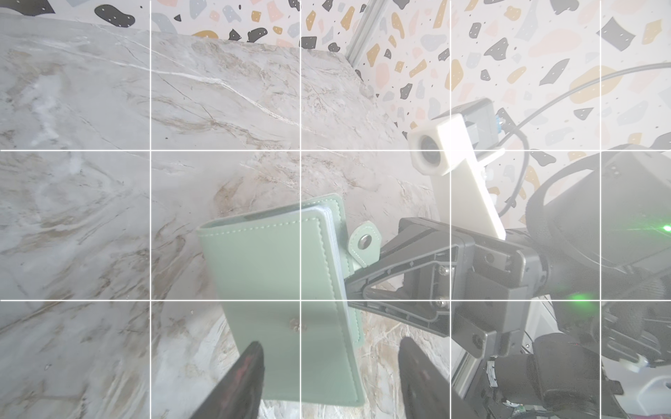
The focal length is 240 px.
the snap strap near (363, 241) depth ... 144 mm.
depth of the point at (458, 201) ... 163 mm.
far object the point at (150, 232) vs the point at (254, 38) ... The point at (254, 38).
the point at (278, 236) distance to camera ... 121 mm.
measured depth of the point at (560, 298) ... 188 mm.
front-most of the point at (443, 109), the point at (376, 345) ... The point at (376, 345).
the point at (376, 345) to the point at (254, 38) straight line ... 628 mm.
